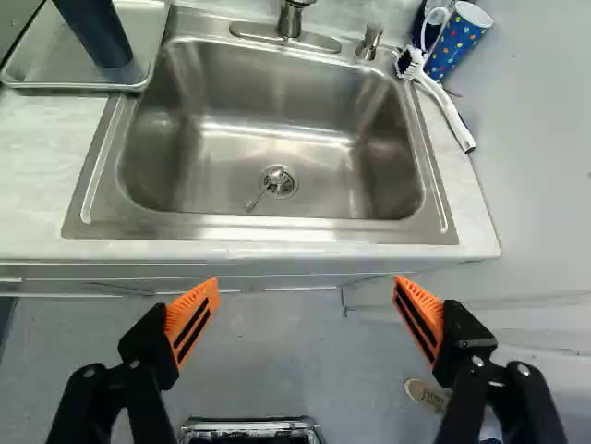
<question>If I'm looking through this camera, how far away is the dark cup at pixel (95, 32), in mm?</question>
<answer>I'd estimate 332 millimeters.</answer>
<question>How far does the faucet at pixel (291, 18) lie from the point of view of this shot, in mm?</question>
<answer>452 millimeters.</answer>
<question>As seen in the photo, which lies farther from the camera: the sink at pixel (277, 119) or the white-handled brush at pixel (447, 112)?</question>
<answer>The sink.</answer>
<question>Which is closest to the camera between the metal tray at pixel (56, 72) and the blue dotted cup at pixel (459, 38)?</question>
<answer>The metal tray is in front.</answer>
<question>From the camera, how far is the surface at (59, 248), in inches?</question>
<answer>It's 11.5 inches away.</answer>
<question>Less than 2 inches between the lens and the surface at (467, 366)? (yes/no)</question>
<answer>no</answer>
